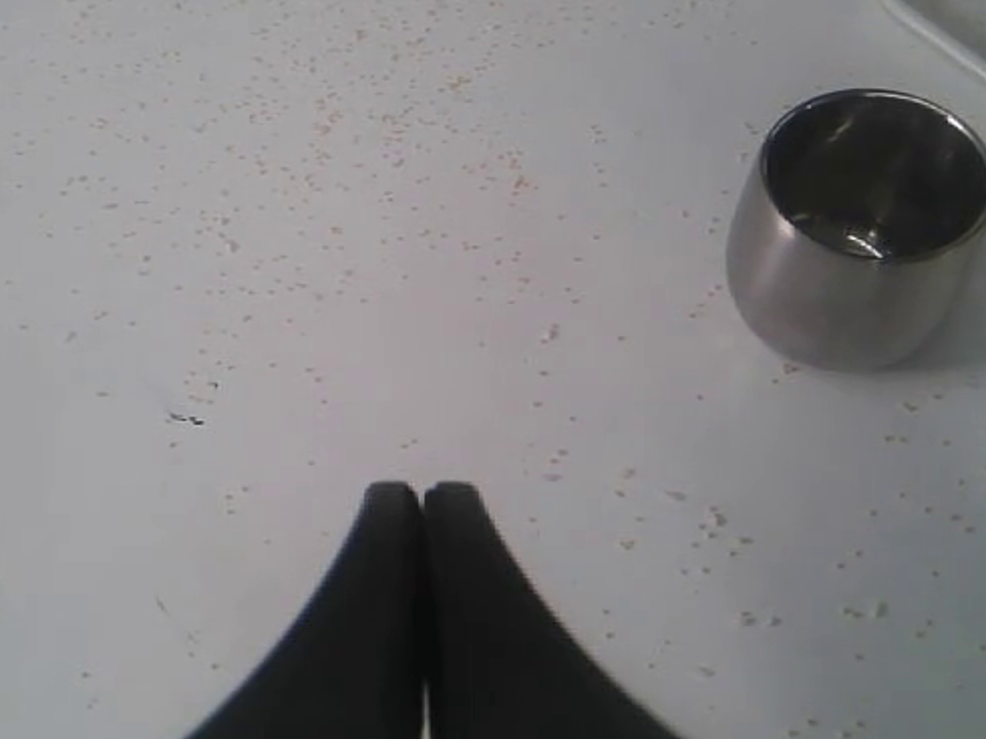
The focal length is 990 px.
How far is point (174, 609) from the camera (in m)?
0.333
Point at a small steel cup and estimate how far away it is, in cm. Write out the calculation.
Location: (866, 204)
Opposite edges: (797, 361), (913, 98)
Size in pixels = √((913 − 797)² + (361 − 98)²) = 287 px
Real size ≈ 9.1 cm
Distance = focal length × real size ÷ size in pixels = 990 × 9.1 ÷ 287 = 31.4 cm
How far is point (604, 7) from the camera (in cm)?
45.8
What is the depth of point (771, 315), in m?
0.328
